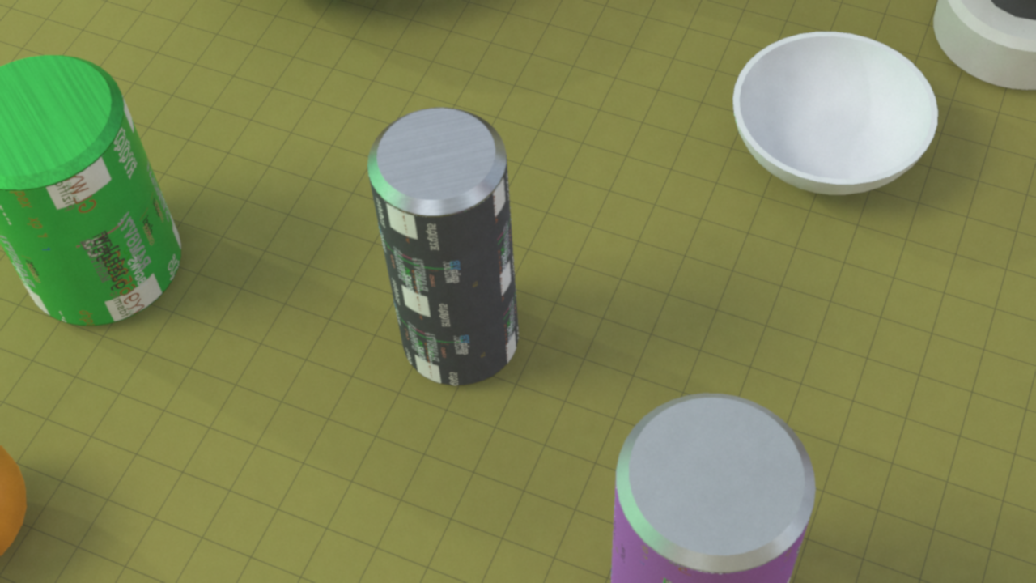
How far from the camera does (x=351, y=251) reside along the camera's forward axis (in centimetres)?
66.9

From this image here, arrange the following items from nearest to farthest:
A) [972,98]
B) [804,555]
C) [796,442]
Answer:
1. [796,442]
2. [804,555]
3. [972,98]

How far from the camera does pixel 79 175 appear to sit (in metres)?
0.567

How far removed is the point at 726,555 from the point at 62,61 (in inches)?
13.84

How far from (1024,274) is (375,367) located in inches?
11.93

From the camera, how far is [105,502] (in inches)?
23.60

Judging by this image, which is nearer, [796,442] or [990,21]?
[796,442]

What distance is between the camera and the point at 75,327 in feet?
2.134

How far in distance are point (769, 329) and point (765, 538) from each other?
201 millimetres

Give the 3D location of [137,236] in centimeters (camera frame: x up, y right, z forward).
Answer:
(2.5, -16.8, 61.7)

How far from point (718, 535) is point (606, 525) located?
140 mm

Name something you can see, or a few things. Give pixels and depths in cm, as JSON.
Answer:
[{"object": "bowl", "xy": [834, 112], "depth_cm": 70.1}]

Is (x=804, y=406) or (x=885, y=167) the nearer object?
(x=804, y=406)

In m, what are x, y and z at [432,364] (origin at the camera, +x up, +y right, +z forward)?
(-0.032, -0.037, 0.609)

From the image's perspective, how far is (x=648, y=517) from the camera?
45.4 cm

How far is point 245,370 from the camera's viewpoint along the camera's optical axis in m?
0.634

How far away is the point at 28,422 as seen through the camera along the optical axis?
623 millimetres

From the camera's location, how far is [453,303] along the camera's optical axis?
0.565m
